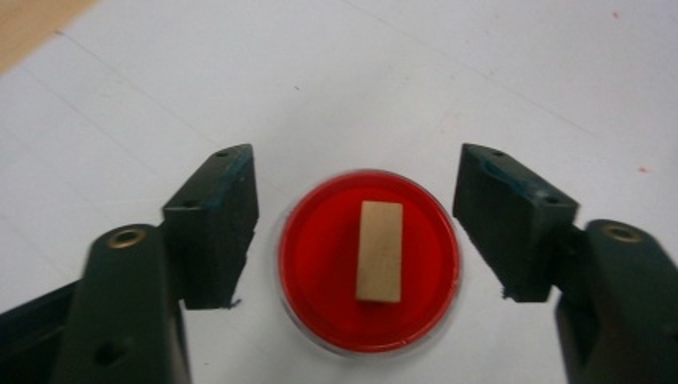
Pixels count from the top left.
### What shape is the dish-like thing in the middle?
Round, like a circle

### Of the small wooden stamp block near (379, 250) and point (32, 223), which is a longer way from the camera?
point (32, 223)

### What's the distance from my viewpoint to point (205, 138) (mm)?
182 mm

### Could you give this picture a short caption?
A small wooden block rests on a round red dish between two dark gripper fingers.

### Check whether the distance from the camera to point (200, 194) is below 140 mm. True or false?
true

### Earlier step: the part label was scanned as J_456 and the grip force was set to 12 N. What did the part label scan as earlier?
J_456

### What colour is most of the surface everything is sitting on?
Most of the surface is white or pale grey.

